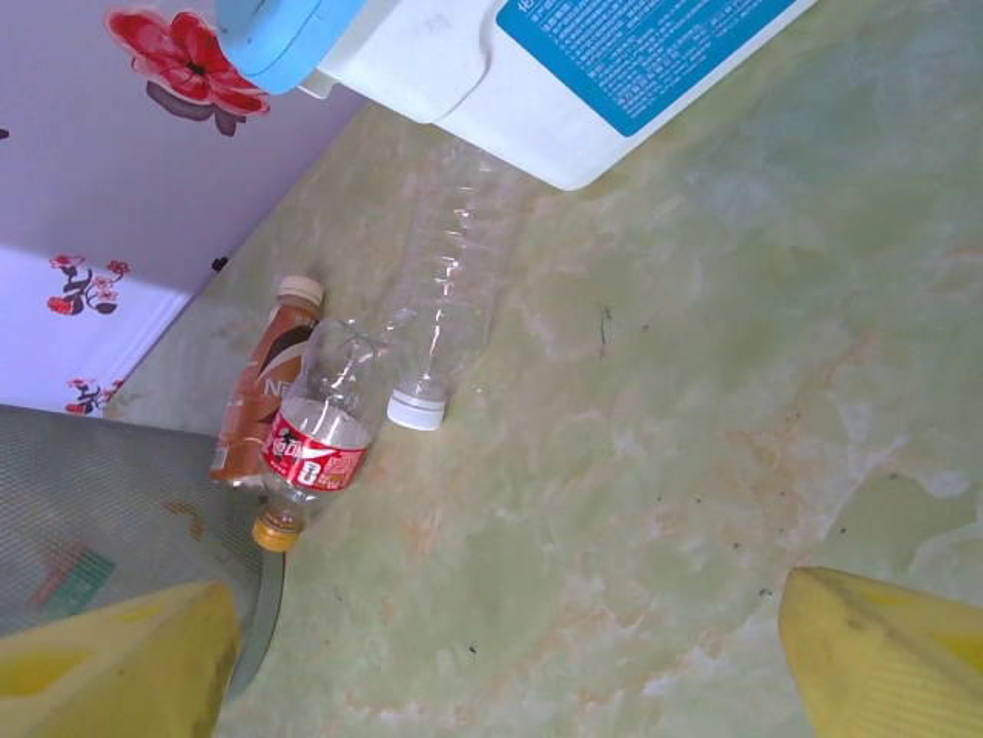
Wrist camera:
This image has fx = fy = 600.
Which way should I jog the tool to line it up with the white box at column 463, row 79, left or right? Left
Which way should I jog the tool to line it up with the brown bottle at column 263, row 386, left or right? Left
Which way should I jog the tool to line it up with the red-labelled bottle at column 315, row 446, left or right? Left
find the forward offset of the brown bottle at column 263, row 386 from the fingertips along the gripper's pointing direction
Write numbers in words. Thirty-one centimetres
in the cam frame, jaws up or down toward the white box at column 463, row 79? Up
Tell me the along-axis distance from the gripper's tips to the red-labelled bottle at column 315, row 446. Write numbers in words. Twenty-four centimetres
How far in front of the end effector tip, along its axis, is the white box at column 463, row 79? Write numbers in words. Eighteen centimetres
